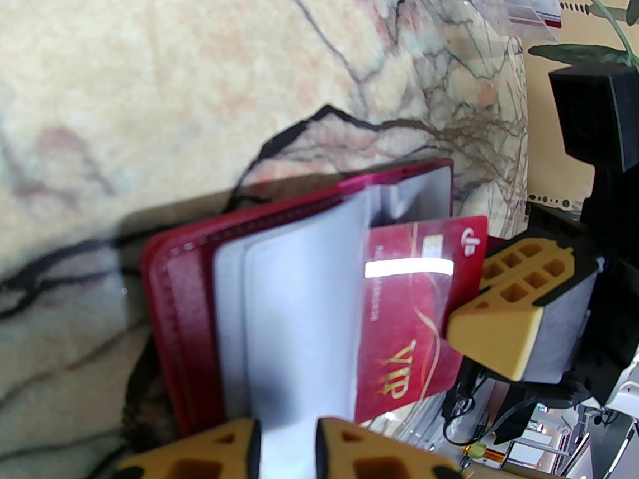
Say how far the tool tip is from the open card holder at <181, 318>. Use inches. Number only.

1.7

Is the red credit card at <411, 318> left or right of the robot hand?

right

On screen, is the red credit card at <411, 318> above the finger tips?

yes

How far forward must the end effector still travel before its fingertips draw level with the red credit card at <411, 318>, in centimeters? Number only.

3.8

